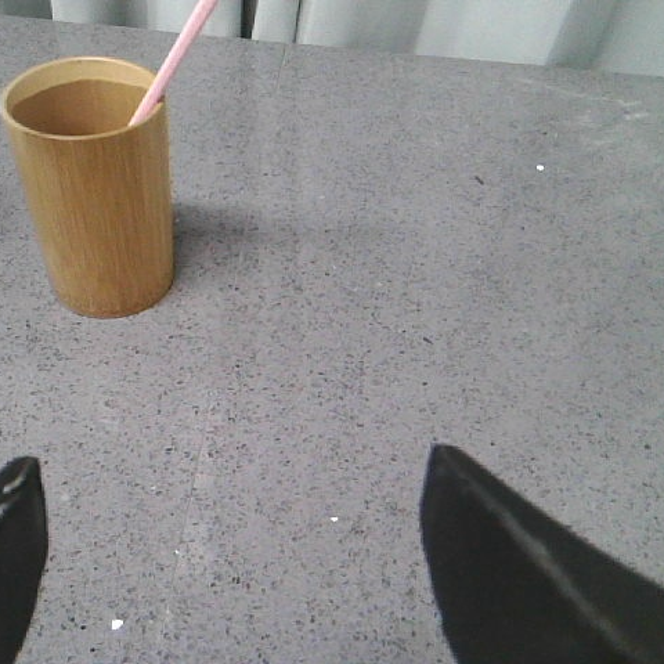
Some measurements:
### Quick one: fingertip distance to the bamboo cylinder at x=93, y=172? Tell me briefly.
Around 9.8 inches to the bamboo cylinder at x=93, y=172.

